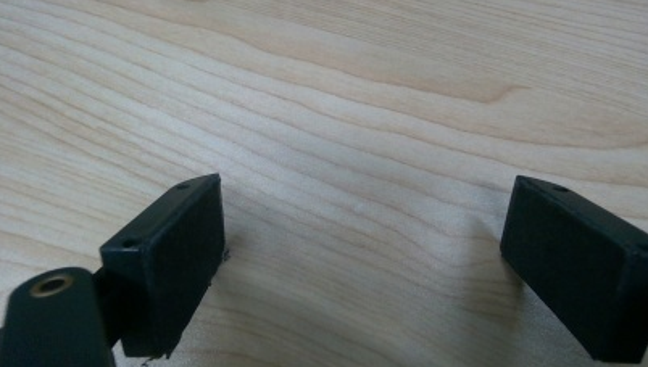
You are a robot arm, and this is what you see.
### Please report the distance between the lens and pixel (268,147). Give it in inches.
Estimated at 4.7 inches.

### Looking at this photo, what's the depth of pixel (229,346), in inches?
It's 3.6 inches away.

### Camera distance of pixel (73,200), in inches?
It's 4.4 inches away.

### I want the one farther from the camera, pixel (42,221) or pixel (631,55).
It's pixel (631,55).

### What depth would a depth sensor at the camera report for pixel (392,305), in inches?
3.8 inches, roughly.

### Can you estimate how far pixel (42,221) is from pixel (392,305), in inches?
Approximately 4.3 inches.

